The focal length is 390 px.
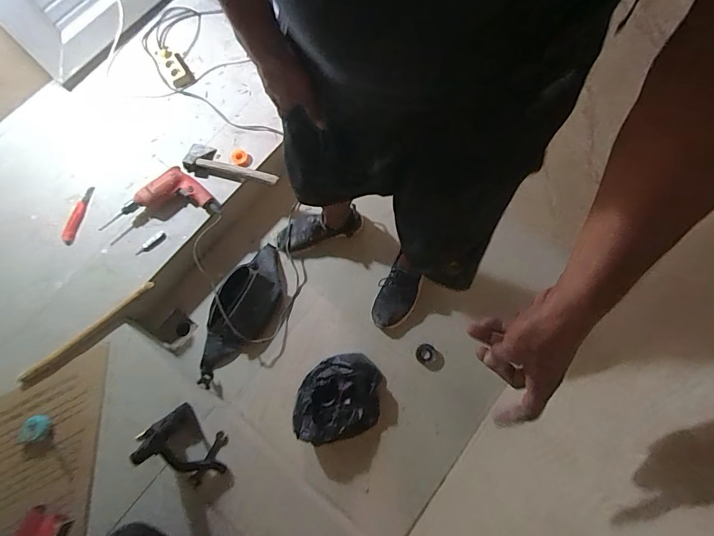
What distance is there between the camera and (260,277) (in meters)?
1.21

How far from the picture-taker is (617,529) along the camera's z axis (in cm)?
43.3

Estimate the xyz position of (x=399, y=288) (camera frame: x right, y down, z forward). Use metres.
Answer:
(0.126, 0.061, 1.168)

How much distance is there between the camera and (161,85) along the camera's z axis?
4.493 feet

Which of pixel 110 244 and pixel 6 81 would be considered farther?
pixel 6 81

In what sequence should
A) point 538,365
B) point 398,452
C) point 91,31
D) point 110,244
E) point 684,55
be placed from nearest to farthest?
1. point 684,55
2. point 538,365
3. point 398,452
4. point 110,244
5. point 91,31

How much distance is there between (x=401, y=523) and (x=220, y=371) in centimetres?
64.9

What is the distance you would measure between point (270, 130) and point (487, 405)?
1075mm

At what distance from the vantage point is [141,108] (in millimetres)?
1338

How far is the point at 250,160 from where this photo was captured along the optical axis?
1.26 m

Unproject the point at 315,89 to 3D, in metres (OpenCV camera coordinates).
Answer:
(-0.058, -0.250, 0.548)

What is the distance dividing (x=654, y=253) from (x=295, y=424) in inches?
38.15

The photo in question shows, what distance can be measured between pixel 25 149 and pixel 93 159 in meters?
0.28

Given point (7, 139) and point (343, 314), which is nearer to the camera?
point (343, 314)

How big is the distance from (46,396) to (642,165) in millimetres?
1377

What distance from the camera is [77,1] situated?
1237 mm

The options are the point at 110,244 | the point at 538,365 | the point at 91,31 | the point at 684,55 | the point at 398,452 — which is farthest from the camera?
the point at 91,31

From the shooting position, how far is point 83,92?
1405 mm

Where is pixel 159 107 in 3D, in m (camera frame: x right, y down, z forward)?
(-0.673, -0.549, 1.338)

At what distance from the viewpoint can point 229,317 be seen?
114.2 cm

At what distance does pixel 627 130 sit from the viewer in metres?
0.33

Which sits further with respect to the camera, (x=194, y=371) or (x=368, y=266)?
(x=368, y=266)

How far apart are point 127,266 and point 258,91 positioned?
714mm
